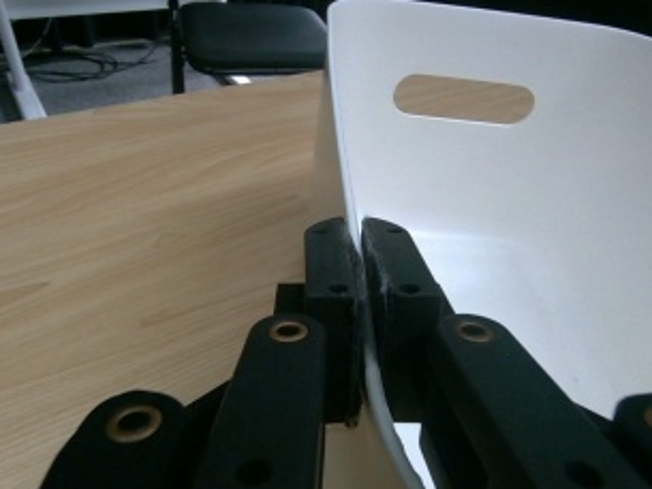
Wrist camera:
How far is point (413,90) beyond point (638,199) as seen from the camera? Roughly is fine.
26 cm
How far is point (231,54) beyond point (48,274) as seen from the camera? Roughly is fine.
74 cm
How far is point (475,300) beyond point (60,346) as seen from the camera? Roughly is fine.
6 cm
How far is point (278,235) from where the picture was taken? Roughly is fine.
31 cm
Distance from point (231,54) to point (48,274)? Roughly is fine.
86 cm
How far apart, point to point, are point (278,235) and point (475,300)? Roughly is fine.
13 cm
